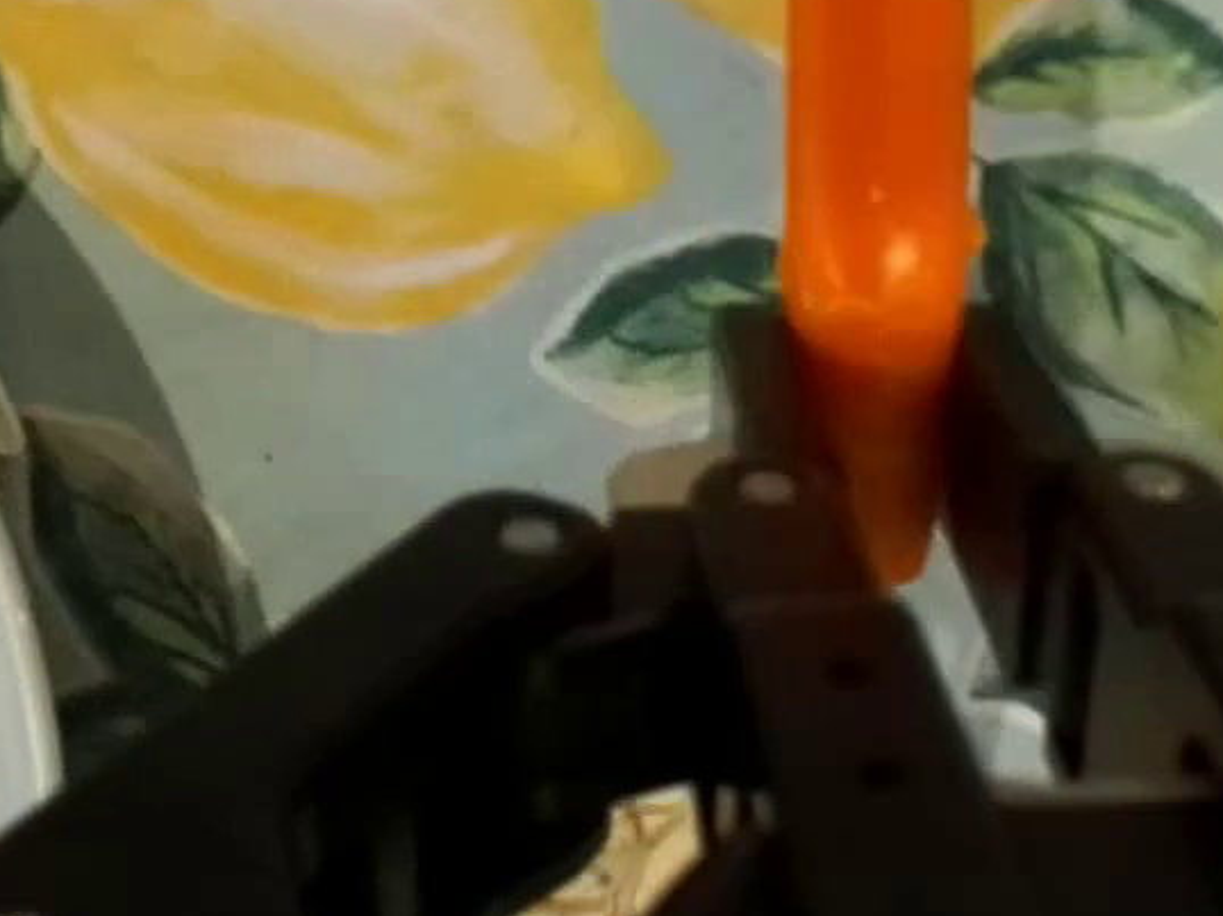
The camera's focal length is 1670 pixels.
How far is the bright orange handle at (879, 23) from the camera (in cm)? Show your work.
Actual size ≈ 1.7 cm
Opposite edges: (790, 22), (970, 26)
Size in the image = sqrt((970 - 790)^2 + (26 - 22)^2) = 180 px
Distance from the camera = focal length * actual size / size in the image = 1670 * 1.7 / 180 = 15.8 cm
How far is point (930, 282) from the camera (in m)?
0.15
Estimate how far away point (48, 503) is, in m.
0.22
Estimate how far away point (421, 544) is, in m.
0.12
